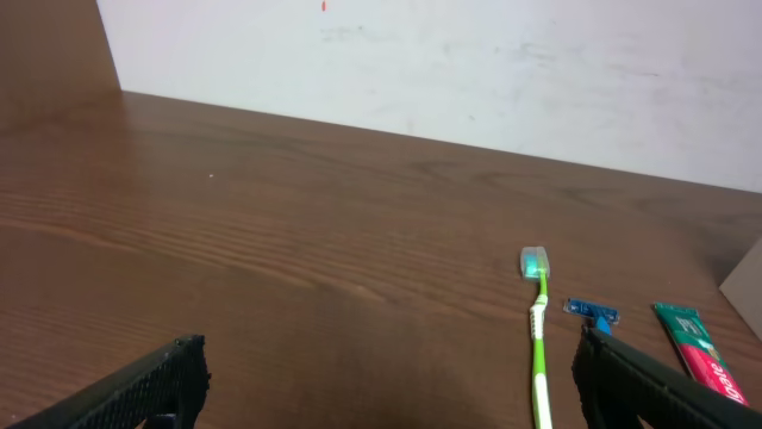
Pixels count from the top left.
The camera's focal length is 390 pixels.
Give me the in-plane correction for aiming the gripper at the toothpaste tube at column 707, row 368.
230 millimetres to the right / 145 millimetres down.

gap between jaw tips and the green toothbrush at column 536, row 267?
296 millimetres.

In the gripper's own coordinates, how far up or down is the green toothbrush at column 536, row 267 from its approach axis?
127 millimetres down.

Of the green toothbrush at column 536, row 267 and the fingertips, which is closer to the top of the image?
The green toothbrush at column 536, row 267.

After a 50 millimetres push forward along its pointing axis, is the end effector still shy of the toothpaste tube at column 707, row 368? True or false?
True.

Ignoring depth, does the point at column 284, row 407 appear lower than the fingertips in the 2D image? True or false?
True.

